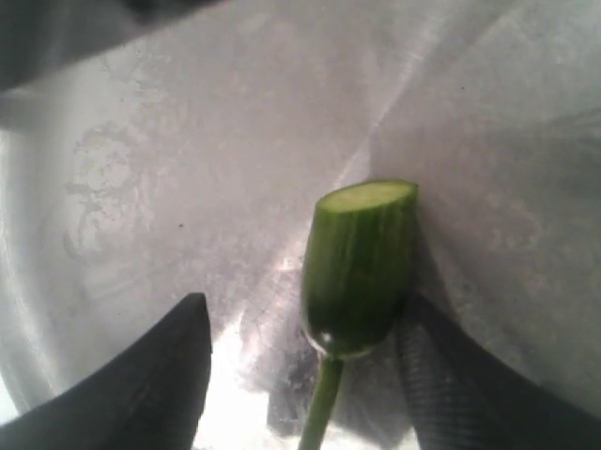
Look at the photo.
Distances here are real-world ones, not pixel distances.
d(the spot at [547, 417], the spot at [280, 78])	11.1 cm
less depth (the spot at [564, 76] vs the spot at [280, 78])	The spot at [564, 76]
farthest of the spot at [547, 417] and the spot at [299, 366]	The spot at [299, 366]
